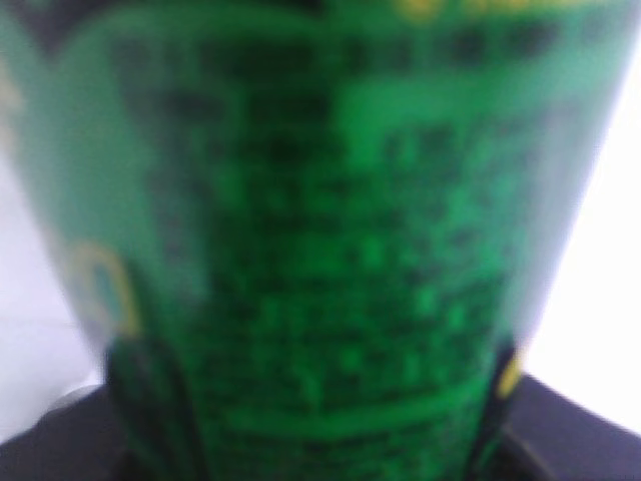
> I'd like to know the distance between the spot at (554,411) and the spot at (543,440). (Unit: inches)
About 0.2 inches
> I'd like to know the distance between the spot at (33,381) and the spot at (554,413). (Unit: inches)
About 7.9 inches
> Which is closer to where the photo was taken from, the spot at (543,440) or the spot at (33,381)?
The spot at (543,440)
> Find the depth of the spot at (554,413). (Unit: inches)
About 2.8 inches
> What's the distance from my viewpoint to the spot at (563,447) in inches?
About 2.6 inches
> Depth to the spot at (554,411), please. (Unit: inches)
About 2.8 inches
